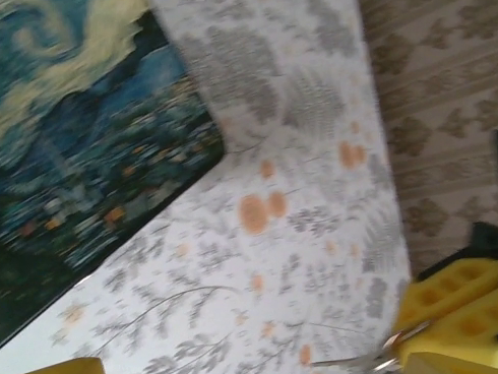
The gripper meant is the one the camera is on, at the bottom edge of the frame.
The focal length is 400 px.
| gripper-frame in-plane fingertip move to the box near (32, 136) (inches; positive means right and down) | -3.8, -1.3 |
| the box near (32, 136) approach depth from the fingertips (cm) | 10.0 |
